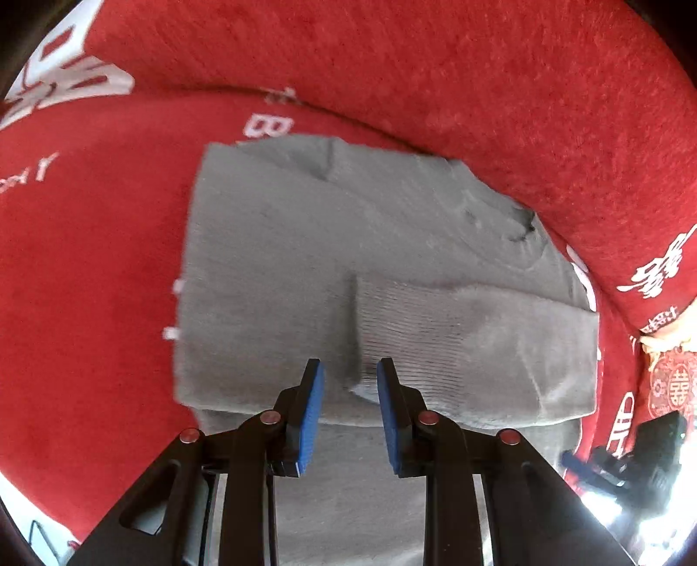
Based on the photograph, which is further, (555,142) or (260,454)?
(555,142)

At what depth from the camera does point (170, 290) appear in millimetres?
119

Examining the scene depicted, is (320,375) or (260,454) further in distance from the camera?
(320,375)

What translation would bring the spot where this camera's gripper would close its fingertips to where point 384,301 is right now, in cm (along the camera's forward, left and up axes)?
(2.1, -2.0, 2.9)

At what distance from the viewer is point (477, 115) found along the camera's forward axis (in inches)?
5.92

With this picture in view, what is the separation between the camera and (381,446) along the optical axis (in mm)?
141

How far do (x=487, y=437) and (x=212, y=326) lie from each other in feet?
0.418

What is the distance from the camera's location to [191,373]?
11.0cm

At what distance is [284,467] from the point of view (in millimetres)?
66

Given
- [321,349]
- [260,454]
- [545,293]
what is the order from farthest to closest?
1. [545,293]
2. [321,349]
3. [260,454]

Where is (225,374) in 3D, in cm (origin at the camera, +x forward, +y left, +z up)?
(11.6, 6.0, -4.0)

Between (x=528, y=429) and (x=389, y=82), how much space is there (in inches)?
12.21

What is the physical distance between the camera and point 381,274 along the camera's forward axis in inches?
6.30

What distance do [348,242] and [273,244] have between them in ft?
0.145

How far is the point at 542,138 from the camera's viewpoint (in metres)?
0.143

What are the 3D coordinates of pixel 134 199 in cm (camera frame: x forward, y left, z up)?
(12.0, 13.3, 5.8)

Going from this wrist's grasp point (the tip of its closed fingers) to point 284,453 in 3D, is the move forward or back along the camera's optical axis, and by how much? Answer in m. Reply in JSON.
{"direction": "back", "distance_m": 0.063}

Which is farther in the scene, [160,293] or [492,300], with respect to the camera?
[492,300]

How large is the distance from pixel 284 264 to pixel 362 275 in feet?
0.149

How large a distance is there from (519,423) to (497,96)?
238 millimetres

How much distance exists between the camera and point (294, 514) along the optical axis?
0.109 m

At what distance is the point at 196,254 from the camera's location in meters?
0.126

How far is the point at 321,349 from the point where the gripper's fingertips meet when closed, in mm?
16

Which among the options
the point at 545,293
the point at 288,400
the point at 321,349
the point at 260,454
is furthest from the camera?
the point at 545,293

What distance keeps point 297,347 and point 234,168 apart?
11.3 cm

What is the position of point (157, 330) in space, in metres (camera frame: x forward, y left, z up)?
(0.113, 0.099, -0.020)

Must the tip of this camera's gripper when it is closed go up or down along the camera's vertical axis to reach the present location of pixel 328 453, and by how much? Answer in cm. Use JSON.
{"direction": "down", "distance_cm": 5.5}
